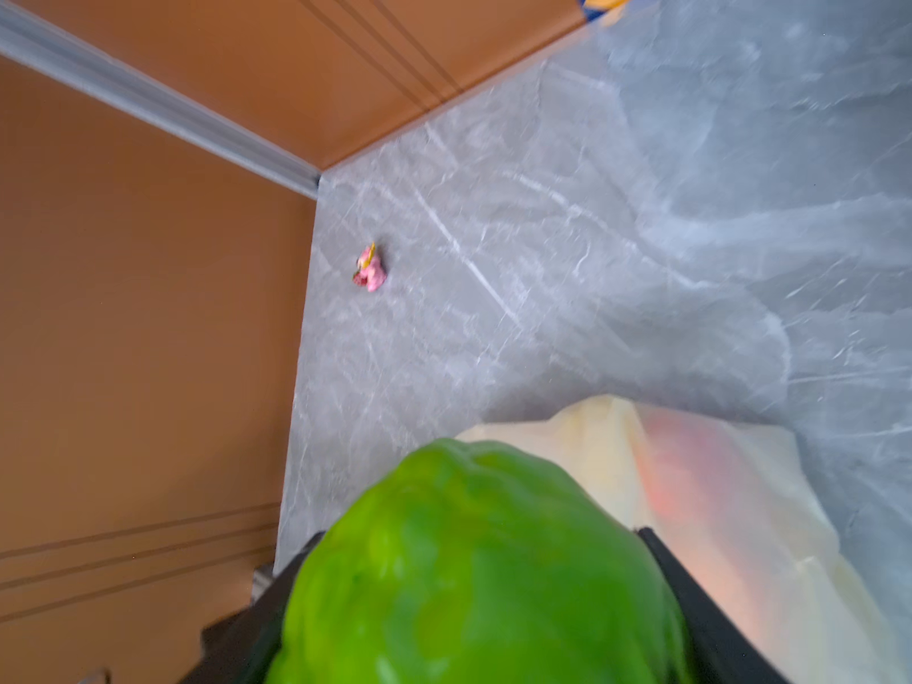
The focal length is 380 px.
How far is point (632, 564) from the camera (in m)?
0.070
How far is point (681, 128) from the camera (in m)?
0.369
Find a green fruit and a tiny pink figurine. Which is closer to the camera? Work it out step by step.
Green fruit: at (476, 576), depth: about 6.0 cm
Tiny pink figurine: at (369, 276), depth: about 58.3 cm
Compare the depths: 6.0 < 58.3
Closer to the camera: green fruit
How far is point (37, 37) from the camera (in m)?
0.519
